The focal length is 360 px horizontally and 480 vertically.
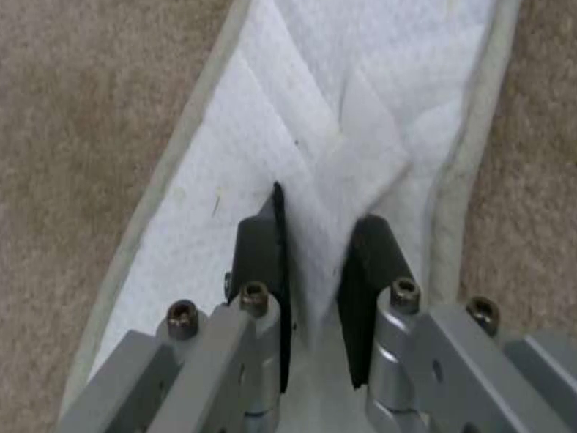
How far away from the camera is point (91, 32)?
15.3cm

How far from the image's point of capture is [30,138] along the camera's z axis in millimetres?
150

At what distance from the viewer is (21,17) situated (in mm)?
152

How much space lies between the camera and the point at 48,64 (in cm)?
15.1

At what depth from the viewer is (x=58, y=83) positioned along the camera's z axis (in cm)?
15.1

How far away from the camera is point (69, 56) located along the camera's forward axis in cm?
15.1

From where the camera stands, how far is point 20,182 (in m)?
0.15
